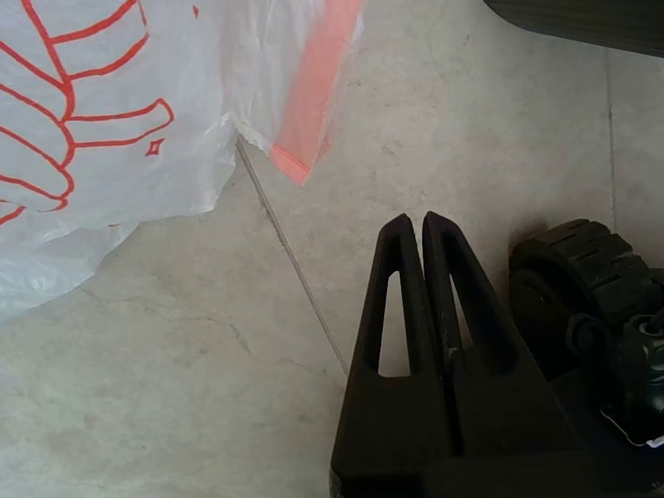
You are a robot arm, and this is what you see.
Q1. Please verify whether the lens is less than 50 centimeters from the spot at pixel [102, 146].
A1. Yes

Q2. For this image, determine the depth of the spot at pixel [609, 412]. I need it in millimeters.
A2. About 245 millimeters

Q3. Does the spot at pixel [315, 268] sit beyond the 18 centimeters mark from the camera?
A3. Yes

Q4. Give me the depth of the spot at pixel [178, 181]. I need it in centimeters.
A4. About 23.1 centimeters

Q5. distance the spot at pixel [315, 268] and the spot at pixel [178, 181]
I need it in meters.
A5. About 0.180 meters

